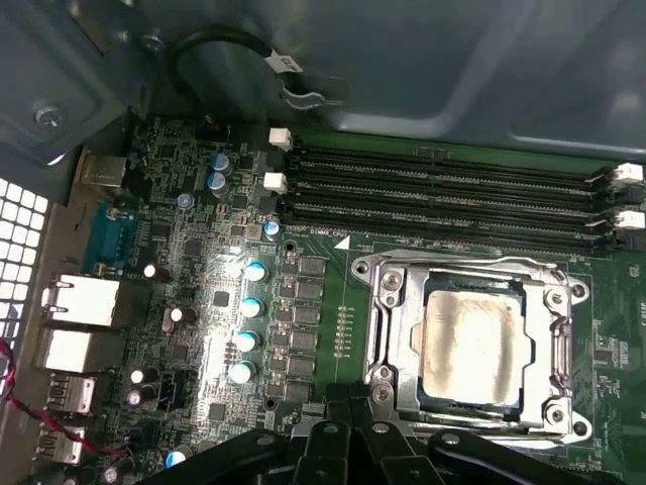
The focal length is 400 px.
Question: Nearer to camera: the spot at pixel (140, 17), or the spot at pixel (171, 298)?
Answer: spot at pixel (140, 17)

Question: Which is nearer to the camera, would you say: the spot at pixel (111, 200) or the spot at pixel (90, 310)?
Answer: spot at pixel (90, 310)

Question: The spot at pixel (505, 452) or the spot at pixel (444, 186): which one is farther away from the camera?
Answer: spot at pixel (444, 186)

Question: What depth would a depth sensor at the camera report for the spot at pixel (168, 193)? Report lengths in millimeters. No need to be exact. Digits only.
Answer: 182

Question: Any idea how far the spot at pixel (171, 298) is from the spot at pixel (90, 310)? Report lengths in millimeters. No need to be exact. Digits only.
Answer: 35

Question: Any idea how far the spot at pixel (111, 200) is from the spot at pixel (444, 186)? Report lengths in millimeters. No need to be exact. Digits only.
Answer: 147

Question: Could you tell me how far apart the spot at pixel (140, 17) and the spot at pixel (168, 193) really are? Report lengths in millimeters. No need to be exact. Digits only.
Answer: 75

